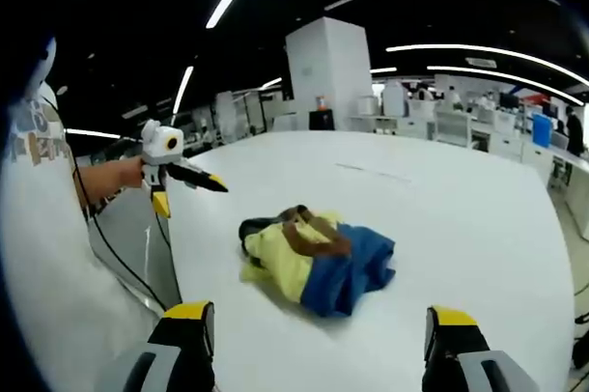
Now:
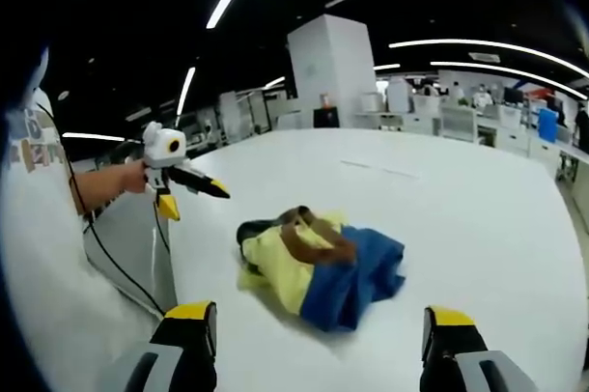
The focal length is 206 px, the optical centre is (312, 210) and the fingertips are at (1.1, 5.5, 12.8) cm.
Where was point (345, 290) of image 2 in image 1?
[340, 281]
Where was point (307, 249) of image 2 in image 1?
[307, 244]
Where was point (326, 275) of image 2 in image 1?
[324, 267]
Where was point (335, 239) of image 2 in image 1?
[332, 235]
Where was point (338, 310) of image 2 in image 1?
[334, 298]
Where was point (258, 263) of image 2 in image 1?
[260, 256]
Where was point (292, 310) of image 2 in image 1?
[292, 299]
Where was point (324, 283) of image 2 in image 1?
[322, 274]
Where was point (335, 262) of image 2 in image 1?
[332, 255]
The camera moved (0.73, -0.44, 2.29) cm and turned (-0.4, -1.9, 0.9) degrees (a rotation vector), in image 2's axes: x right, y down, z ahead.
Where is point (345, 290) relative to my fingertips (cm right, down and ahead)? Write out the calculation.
Match in image 1: (340, 281)
Lens distortion: too large to triangulate
Estimated depth ~ 18.4 cm
Right of the camera ~ 3.2 cm
Down from the camera ~ 7.7 cm
Offset = (right, down, depth) - fingertips = (3.2, 7.7, 18.4) - (1.1, 5.5, 12.8) = (2.1, 2.2, 5.6) cm
Between the fingers? no
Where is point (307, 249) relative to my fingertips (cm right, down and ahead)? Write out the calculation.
Match in image 1: (307, 244)
Lens distortion: small
With the camera's turn undone = (307, 244) rotated by (0.4, 1.9, -0.9) degrees = (314, 243)
Disparity in x = 314 - 307 = 7 px, too small to triangulate
Estimated depth ~ 22.4 cm
Right of the camera = (x - centre x) * depth / focal length = (307 - 312) * 22.4 / 206 = -0.5 cm
Down from the camera = (y - centre y) * depth / focal length = (249 - 210) * 22.4 / 206 = 4.2 cm
Offset = (right, down, depth) - fingertips = (-0.5, 4.2, 22.4) - (1.1, 5.5, 12.8) = (-1.6, -1.3, 9.6) cm
Between the fingers? no
